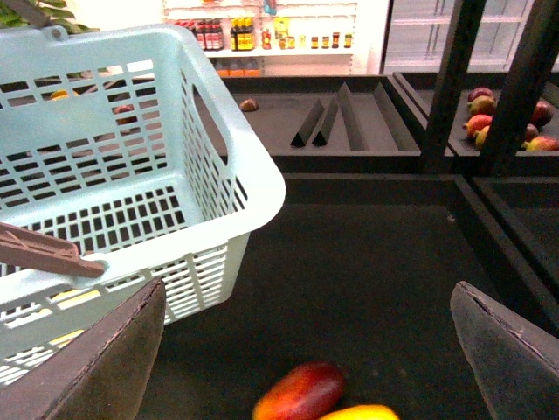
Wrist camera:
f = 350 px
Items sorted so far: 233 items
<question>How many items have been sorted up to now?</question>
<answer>So far, 233 items have been sorted.</answer>
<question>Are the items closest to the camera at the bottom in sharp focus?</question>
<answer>No, the red and yellow items at the bottom look blurry.</answer>
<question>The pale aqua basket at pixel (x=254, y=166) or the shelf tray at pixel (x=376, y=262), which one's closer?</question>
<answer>The pale aqua basket</answer>
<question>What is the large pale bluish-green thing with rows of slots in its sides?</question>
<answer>A plastic shopping basket</answer>
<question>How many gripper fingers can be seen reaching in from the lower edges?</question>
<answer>Two gripper fingers are visible, one on each side.</answer>
